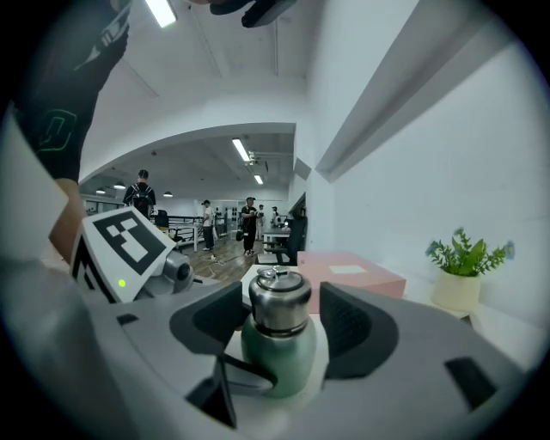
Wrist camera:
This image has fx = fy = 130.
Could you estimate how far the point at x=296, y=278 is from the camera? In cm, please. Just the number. 9.4
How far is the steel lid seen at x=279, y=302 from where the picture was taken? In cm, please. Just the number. 7.7
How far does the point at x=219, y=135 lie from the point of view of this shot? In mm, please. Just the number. 1611
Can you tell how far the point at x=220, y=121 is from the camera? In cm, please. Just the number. 140.8
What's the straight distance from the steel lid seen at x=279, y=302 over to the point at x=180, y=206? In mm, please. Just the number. 5404
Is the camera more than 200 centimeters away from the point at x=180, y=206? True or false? true
